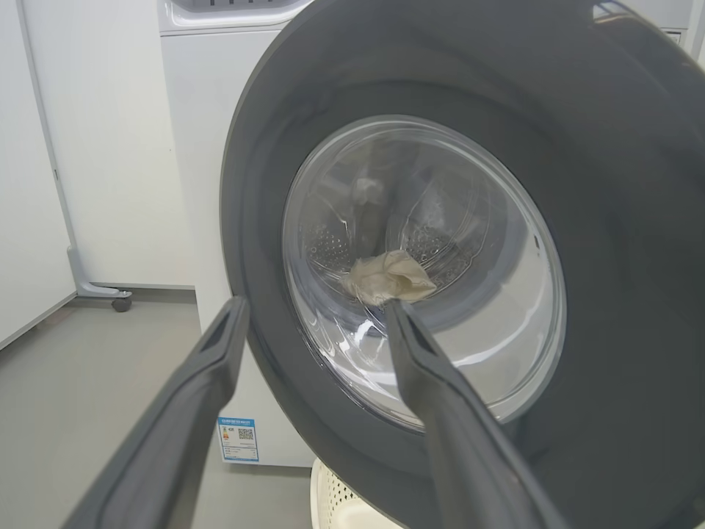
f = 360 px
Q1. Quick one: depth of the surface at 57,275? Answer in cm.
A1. approximately 102.5 cm

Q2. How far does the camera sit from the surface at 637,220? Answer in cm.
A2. approximately 19.0 cm

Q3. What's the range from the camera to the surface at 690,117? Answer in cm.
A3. approximately 15.9 cm

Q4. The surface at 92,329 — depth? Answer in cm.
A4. approximately 104.9 cm

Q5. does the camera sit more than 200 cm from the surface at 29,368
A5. no

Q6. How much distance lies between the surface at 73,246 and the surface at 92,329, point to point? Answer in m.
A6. approximately 0.284 m

